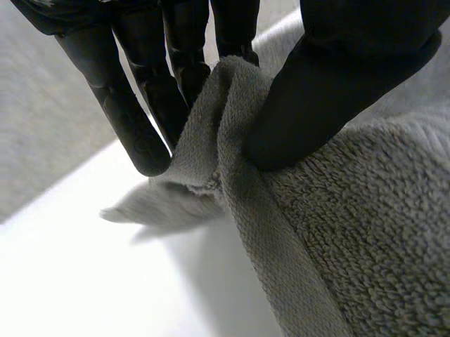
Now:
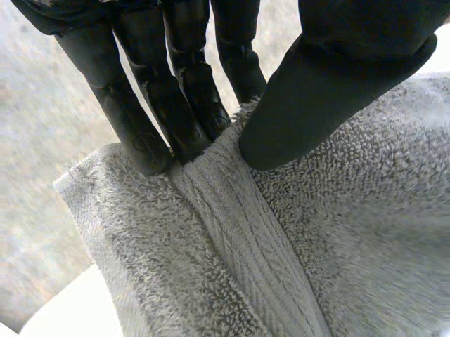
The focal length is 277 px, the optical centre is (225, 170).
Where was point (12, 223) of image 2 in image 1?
out of view
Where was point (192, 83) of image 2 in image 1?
moved
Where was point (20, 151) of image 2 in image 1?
out of view
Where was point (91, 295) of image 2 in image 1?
out of view
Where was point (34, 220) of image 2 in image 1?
out of view
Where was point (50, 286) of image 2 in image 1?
out of view
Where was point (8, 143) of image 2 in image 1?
out of view
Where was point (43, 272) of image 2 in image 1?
out of view
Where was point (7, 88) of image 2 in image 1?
out of view
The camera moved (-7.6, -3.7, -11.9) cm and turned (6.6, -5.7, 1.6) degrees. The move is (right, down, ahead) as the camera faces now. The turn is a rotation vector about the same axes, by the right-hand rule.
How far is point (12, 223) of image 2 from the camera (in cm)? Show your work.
Match in image 1: out of view, so can't triangulate
Depth by eye: about 58.7 cm
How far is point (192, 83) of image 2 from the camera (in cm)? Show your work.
Match in image 1: it moved, so can't triangulate
Depth by eye: about 13.6 cm
